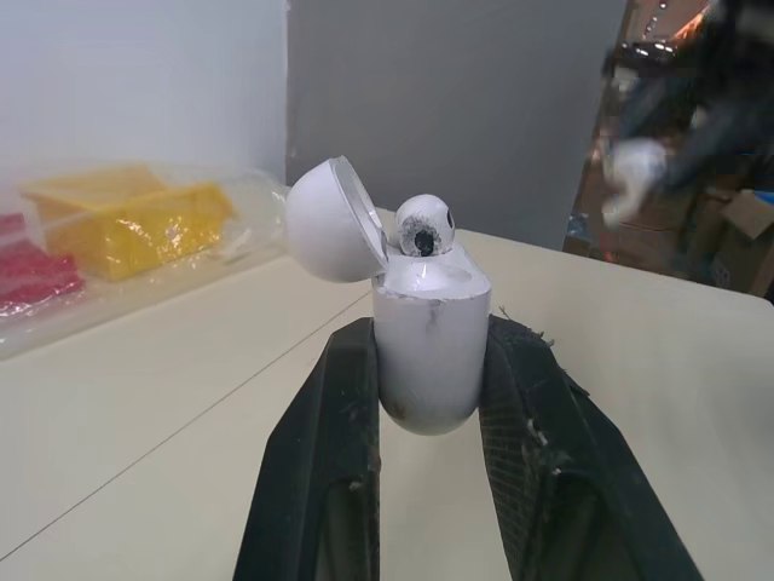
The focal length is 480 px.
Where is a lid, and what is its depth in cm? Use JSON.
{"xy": [336, 239], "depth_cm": 7.3}
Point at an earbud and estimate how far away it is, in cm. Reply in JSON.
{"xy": [423, 218], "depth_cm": 8.0}
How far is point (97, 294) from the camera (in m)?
0.400
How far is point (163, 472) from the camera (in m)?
0.259
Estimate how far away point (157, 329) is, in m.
0.383
